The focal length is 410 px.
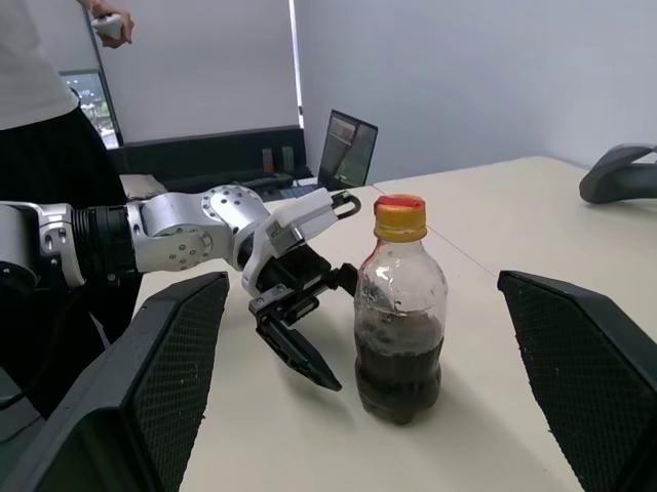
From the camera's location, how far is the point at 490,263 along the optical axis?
467 mm

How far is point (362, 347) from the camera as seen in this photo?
10.81 inches

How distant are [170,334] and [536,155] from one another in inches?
35.57

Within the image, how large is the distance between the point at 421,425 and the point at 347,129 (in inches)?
30.43

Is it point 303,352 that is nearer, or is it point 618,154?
point 303,352

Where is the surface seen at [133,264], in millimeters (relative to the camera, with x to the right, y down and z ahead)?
(-156, 13, 325)

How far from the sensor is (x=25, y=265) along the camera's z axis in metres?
0.278

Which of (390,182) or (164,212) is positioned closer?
(164,212)

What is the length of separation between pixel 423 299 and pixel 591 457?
178 mm

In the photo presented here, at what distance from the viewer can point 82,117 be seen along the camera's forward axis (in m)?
0.813

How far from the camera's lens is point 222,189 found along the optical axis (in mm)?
355

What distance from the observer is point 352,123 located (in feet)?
3.026

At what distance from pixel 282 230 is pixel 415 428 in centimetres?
16.5

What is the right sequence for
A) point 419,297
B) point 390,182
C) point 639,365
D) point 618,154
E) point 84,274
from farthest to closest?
point 390,182
point 618,154
point 84,274
point 419,297
point 639,365

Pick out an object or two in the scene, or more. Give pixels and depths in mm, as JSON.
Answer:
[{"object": "laptop", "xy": [348, 148], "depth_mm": 936}, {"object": "person", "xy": [41, 83], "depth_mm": 732}]

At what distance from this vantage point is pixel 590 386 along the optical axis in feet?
0.227

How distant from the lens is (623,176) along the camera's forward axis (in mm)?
564

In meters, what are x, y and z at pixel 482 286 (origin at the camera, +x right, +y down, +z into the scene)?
(0.167, 0.040, 0.426)
